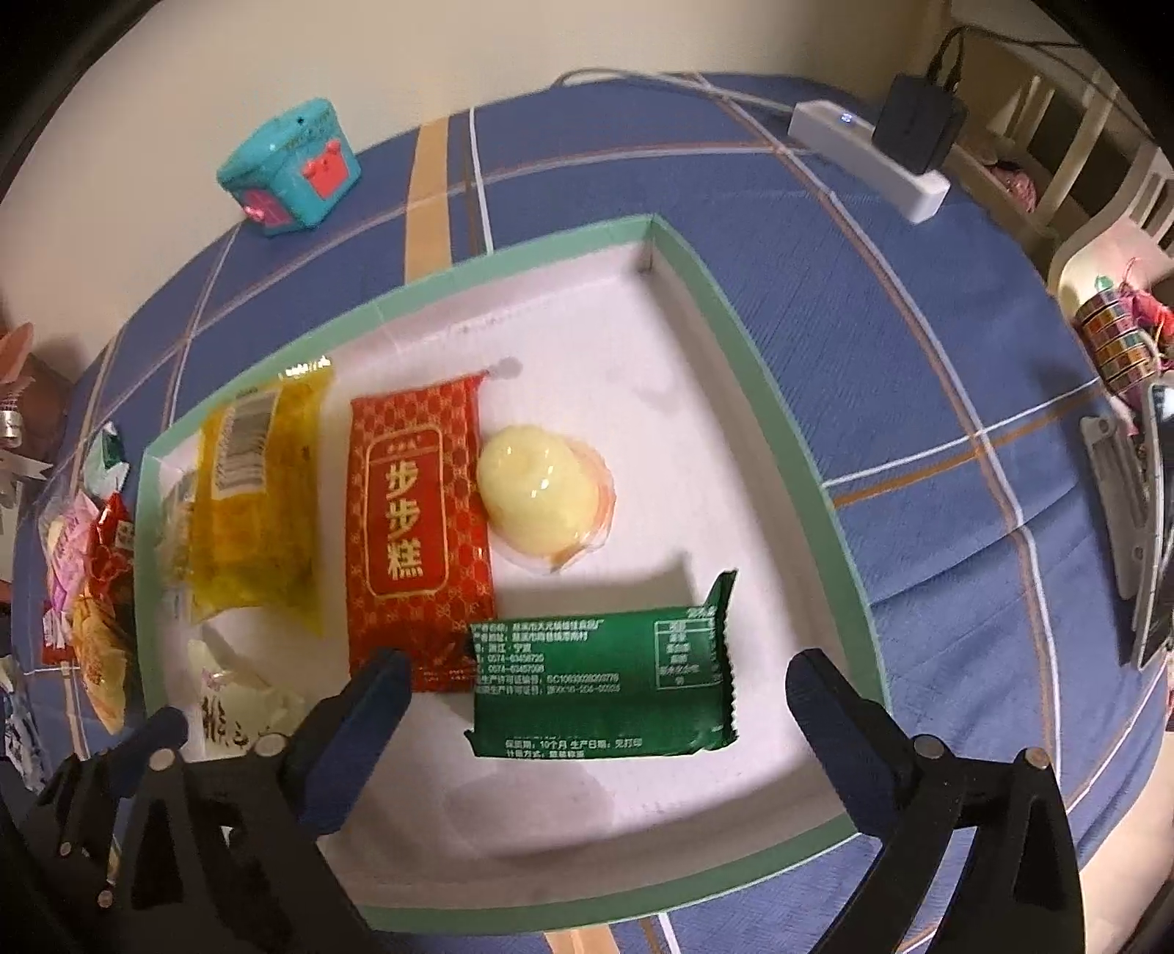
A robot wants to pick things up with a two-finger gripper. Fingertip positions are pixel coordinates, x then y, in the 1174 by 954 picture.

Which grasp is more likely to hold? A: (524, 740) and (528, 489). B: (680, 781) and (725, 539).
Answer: B

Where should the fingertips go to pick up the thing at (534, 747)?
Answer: [[602, 580], [605, 776]]

